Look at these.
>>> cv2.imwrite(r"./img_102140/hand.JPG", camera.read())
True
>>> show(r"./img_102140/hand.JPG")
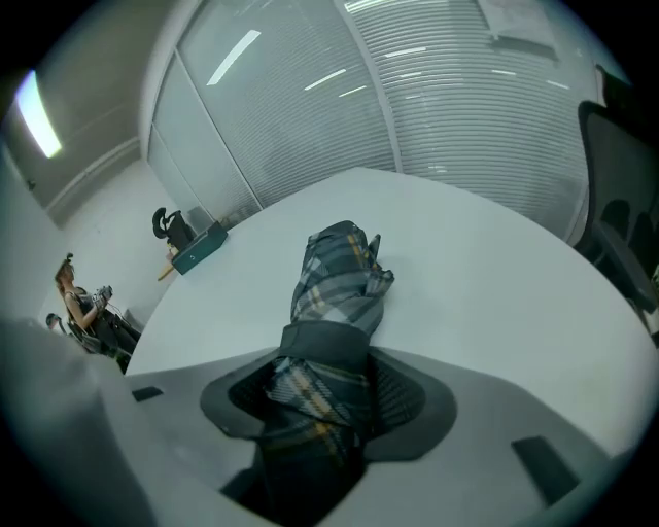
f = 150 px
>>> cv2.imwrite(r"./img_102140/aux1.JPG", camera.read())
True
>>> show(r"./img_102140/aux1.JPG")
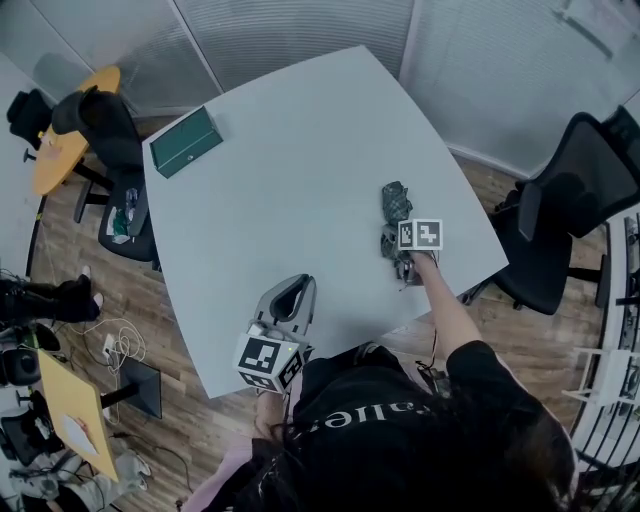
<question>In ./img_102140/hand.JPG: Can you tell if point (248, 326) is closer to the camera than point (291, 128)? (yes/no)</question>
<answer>Yes.</answer>
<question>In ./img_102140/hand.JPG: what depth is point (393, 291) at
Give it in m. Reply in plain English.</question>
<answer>About 0.138 meters from the camera.</answer>
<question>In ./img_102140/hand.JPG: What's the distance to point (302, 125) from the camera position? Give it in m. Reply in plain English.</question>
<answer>That's 0.622 meters.</answer>
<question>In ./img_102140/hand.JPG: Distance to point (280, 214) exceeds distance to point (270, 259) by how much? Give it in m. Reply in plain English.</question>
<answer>Point (280, 214) is 0.201 meters farther back.</answer>
